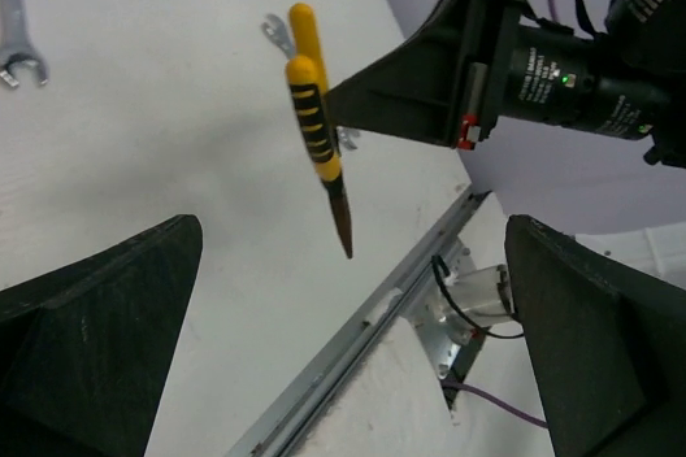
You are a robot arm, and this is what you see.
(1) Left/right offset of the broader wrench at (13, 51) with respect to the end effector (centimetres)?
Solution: Maybe 20.7 centimetres left.
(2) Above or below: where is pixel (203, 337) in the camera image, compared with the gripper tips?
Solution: In the camera image, pixel (203, 337) is below the gripper tips.
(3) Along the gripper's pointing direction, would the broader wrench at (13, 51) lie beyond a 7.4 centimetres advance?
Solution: yes
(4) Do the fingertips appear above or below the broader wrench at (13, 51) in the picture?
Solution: The fingertips appear below the broader wrench at (13, 51) in the picture.
